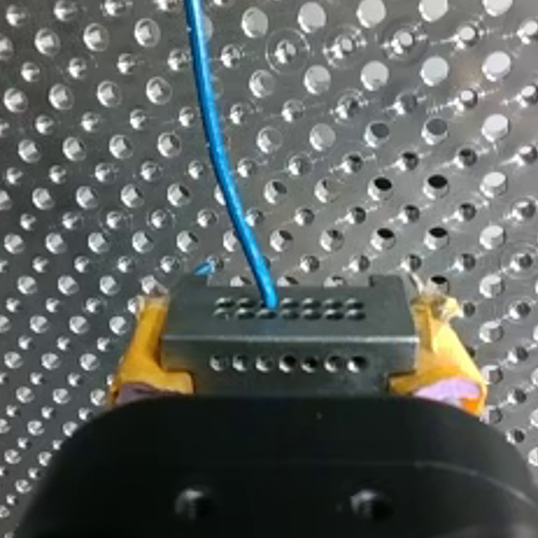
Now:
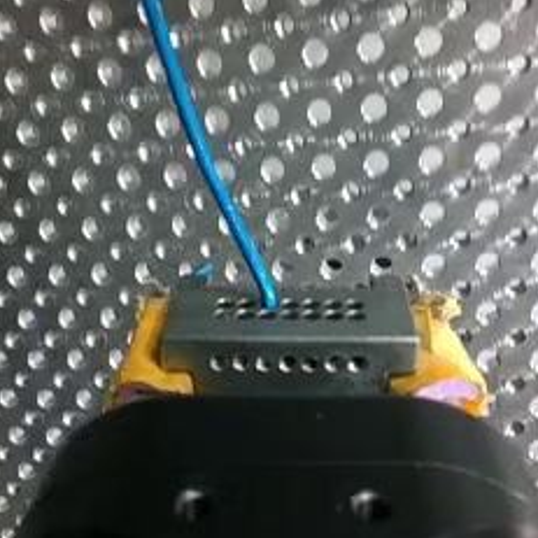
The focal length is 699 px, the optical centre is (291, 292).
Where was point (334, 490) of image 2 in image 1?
on the gripper
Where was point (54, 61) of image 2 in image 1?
out of view
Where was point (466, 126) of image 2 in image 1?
out of view
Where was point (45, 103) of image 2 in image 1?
out of view
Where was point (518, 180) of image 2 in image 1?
out of view
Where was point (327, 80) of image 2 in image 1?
out of view
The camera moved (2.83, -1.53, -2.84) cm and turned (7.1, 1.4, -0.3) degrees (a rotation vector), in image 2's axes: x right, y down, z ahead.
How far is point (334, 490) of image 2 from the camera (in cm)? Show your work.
Same point in image 1: it moves with the camera, so can't triangulate
Depth ≈ 7.7 cm
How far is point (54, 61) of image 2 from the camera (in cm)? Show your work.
Same point in image 1: out of view, so can't triangulate
Depth ≈ 27.4 cm
